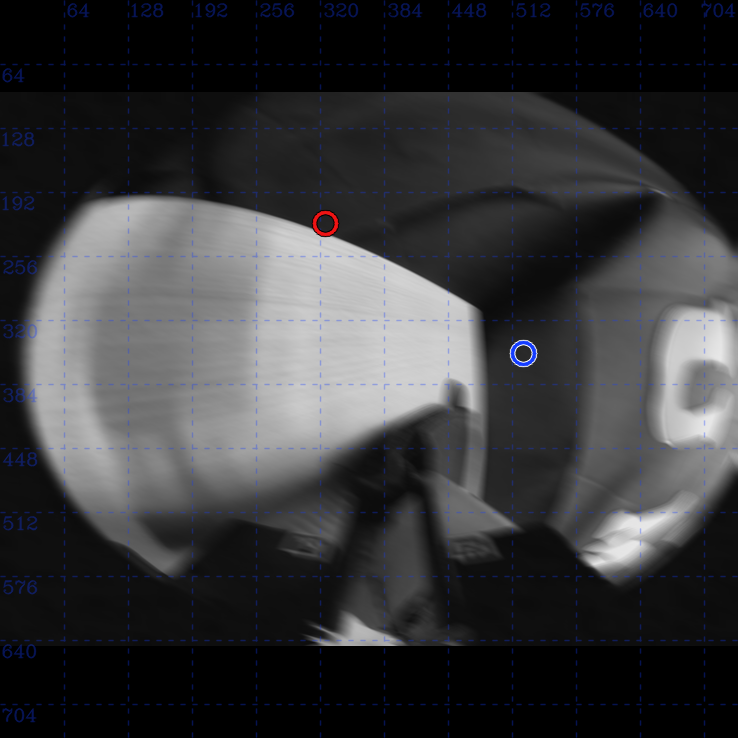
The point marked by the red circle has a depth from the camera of sixteen inches.
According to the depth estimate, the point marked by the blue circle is thirteen inches from the camera.
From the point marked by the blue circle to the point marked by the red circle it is eighteen inches.
